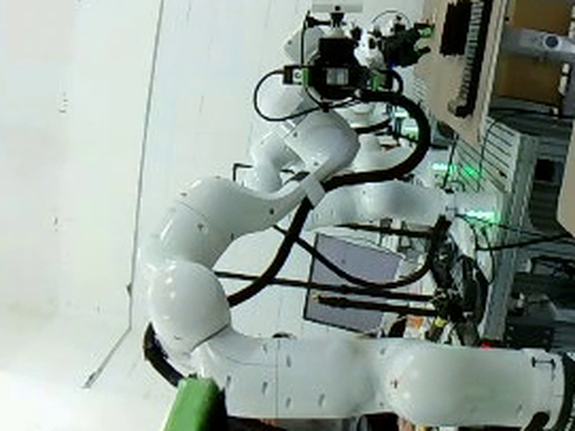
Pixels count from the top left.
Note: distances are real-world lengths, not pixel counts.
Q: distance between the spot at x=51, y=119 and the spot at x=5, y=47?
Between the spot at x=51, y=119 and the spot at x=5, y=47, the distance is 0.64 m.
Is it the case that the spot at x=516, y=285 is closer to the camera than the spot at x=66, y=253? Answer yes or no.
Yes.
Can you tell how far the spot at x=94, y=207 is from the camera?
The picture puts the spot at x=94, y=207 at a depth of 5.53 m.
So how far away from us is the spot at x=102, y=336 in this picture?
The estimated depth of the spot at x=102, y=336 from the camera is 5.63 m.
